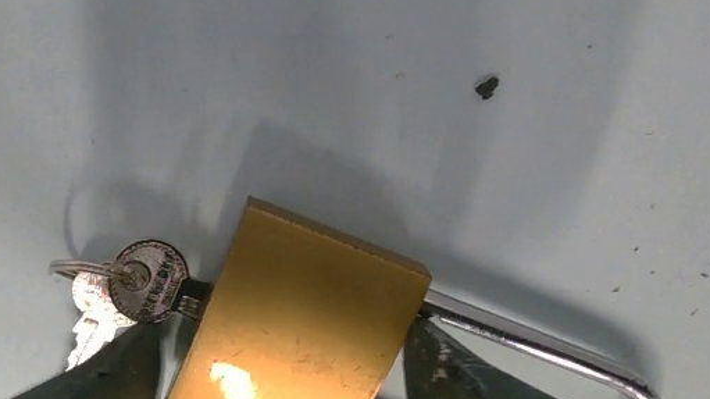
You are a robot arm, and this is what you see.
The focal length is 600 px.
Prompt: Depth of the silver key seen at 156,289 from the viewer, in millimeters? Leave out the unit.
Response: 145

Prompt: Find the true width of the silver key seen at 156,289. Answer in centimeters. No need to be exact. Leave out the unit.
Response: 2

